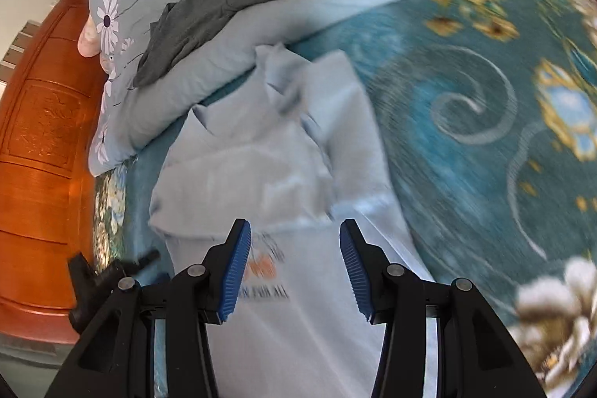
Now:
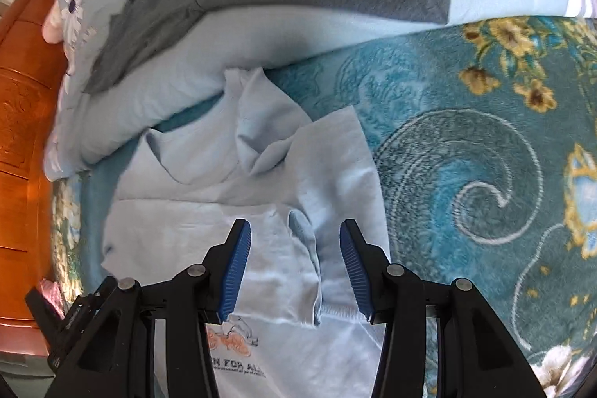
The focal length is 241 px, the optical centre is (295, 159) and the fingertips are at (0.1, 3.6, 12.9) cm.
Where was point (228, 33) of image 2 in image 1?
[255, 21]
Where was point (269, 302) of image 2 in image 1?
[292, 206]
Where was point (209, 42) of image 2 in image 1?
[240, 30]
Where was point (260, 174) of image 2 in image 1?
[283, 110]
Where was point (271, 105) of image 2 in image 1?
[289, 61]
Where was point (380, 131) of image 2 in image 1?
[371, 72]
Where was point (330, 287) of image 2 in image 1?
[341, 184]
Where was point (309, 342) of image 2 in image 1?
[327, 245]
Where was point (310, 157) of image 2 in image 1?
[318, 87]
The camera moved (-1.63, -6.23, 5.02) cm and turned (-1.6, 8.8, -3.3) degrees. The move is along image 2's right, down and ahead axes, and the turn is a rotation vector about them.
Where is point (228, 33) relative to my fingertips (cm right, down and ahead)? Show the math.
Same point in image 1: (255, 21)
Lens distortion: too large to triangulate
Depth ≈ 17.9 cm
Right of the camera ≈ -5.7 cm
Down from the camera ≈ -10.8 cm
Offset = (right, down, depth) − fingertips = (-5.7, -10.8, 17.9) − (0.1, 3.6, 12.9) = (-5.8, -14.4, 5.0) cm
Between the fingers? no
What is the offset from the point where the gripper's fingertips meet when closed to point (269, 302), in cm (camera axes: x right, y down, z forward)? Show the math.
Same point in image 1: (292, 206)
Lens distortion: too large to triangulate
Depth ≈ 13.8 cm
Right of the camera ≈ -1.8 cm
Down from the camera ≈ 9.4 cm
Offset = (right, down, depth) − fingertips = (-1.8, 9.4, 13.8) − (0.1, 3.6, 12.9) = (-1.9, 5.8, 0.9) cm
Between the fingers? no
